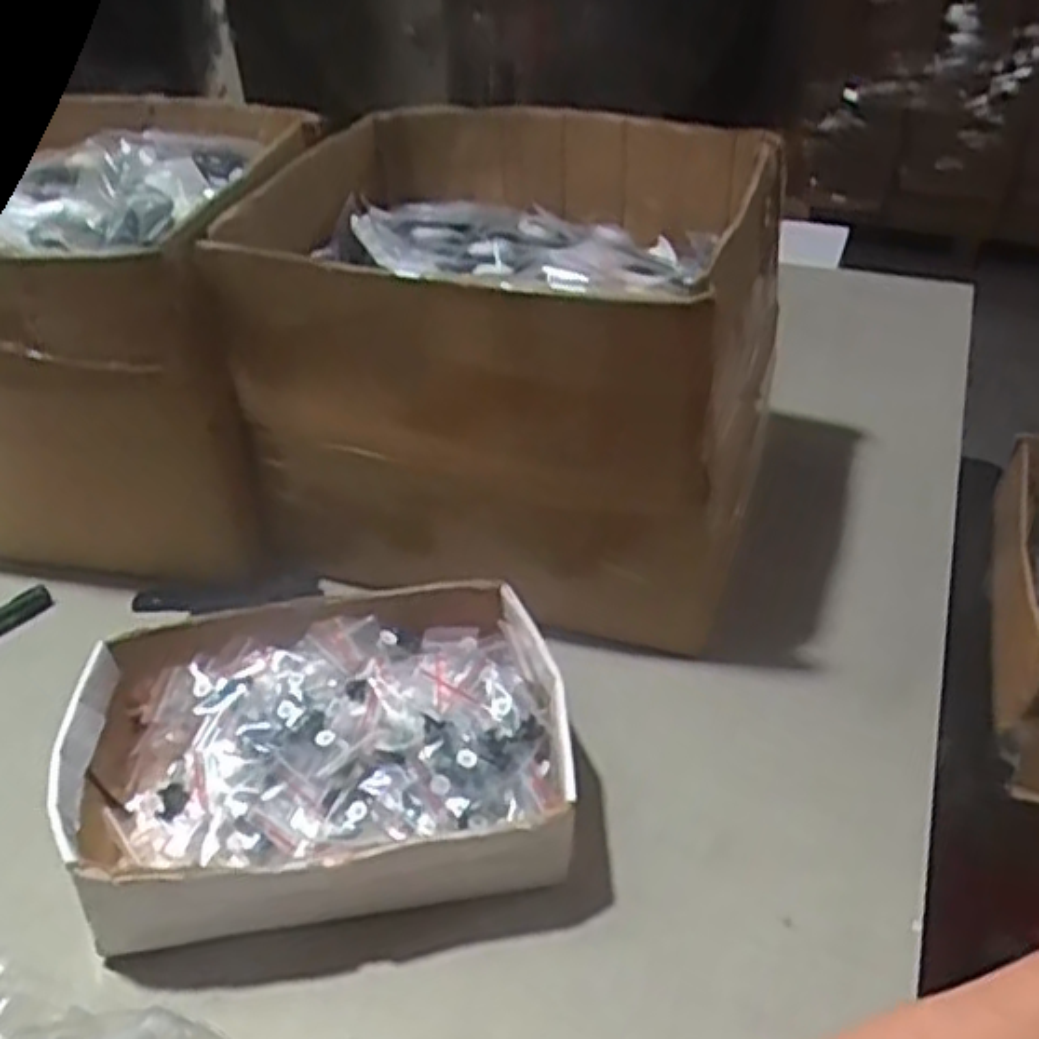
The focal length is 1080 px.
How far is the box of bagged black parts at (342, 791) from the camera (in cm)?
57.7
